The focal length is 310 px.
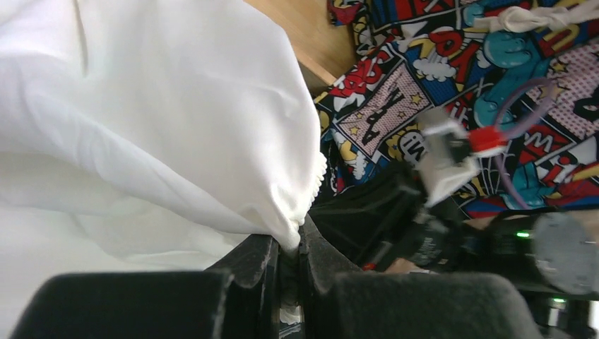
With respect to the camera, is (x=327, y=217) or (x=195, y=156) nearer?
(x=195, y=156)

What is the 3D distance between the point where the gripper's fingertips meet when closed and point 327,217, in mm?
146

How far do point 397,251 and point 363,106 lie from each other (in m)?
0.273

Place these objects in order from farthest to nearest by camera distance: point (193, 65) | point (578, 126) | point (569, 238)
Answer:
point (578, 126) > point (569, 238) > point (193, 65)

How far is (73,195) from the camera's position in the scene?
23.3 centimetres

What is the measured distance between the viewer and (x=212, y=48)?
0.433 ft

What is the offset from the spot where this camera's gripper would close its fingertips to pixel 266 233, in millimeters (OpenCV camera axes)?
(-7, 2, -48)

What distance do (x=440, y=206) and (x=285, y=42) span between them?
20.7cm

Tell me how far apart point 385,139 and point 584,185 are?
262 millimetres

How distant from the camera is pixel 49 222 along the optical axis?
0.777 feet

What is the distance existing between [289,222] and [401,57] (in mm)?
433

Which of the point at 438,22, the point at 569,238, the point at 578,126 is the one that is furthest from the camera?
the point at 438,22

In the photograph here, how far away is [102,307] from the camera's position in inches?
1.21

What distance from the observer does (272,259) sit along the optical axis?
3.21 inches

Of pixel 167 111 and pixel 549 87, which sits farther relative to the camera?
pixel 549 87

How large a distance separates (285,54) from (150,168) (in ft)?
0.256

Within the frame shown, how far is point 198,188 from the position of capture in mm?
142

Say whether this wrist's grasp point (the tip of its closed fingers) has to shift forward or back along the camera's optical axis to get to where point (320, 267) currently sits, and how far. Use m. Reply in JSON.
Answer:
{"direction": "back", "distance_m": 0.075}

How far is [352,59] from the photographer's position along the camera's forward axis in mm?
541

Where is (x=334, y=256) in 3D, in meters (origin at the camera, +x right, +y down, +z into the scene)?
(0.011, 0.023, 0.084)

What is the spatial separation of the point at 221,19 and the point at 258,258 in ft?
0.342

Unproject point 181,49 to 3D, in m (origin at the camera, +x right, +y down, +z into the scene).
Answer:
(-0.049, -0.054, 0.133)

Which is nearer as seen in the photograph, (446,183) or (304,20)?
(446,183)

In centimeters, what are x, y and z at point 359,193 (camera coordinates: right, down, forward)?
(6.1, 2.0, 28.5)

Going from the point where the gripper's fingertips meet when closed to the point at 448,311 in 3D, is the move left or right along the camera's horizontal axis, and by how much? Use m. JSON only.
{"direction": "right", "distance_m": 0.018}

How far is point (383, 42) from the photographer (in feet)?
1.626

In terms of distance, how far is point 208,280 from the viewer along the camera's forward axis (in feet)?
0.107
